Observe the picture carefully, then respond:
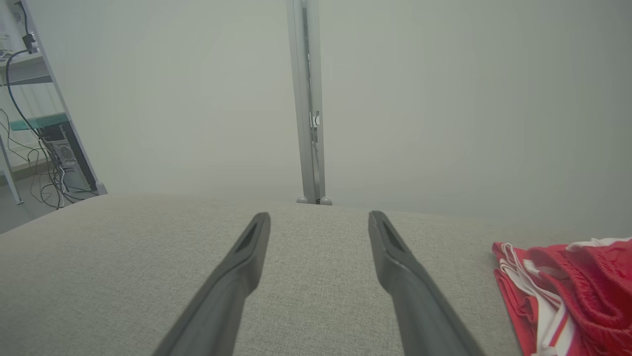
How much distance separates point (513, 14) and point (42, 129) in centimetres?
189.1

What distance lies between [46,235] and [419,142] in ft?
2.607

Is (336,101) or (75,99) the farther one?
(75,99)

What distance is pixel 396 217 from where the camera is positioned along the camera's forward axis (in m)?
0.410

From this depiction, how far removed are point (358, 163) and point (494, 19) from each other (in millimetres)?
419

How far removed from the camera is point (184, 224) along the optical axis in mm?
404

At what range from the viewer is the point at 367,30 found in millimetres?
550

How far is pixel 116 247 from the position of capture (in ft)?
1.160

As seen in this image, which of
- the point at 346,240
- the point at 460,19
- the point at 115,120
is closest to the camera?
the point at 346,240

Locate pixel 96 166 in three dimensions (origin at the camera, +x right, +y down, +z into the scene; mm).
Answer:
(-927, -134, 1004)

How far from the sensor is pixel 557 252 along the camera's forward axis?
0.224 meters

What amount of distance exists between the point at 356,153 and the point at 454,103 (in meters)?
0.258

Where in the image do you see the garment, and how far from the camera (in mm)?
[573, 291], 197 mm

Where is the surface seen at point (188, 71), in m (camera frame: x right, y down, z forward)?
(-0.374, -0.371, 0.704)

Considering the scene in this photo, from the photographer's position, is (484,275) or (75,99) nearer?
(484,275)

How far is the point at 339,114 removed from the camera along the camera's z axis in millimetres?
648

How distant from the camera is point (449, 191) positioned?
64.8 cm

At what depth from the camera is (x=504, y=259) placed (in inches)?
10.80
